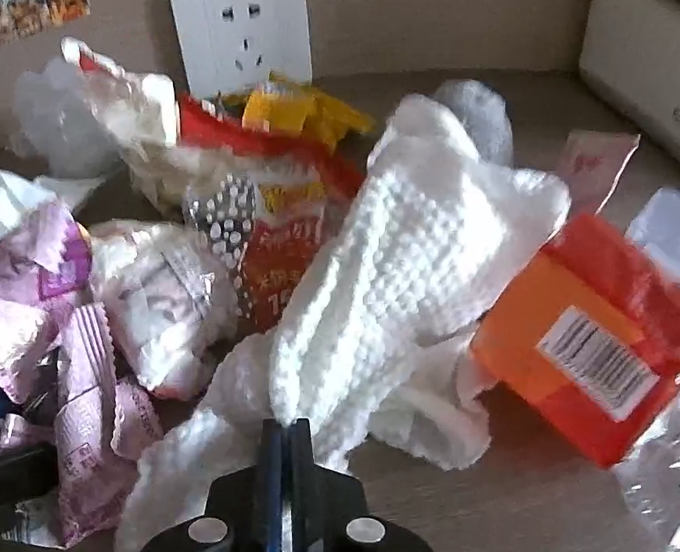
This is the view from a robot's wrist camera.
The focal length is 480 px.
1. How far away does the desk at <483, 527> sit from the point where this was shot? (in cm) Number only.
11.4
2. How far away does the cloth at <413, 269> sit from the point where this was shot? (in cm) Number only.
12.4
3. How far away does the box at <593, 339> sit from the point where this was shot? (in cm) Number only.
11.0
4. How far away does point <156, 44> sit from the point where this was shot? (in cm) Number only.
28.2
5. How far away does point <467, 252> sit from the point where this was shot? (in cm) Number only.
12.6
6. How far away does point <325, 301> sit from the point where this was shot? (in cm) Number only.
12.1
